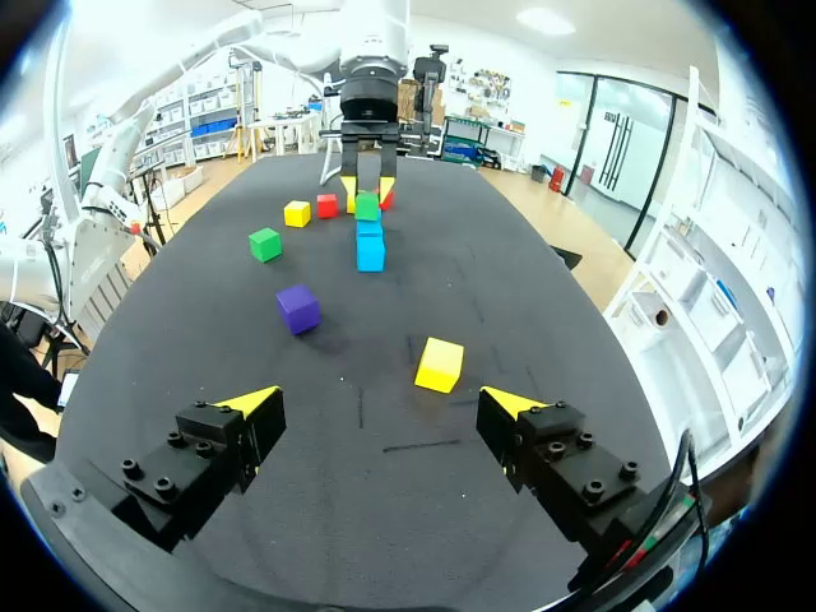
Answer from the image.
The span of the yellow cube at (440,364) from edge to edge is 3.3 centimetres.
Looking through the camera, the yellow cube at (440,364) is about 19.4 centimetres away.
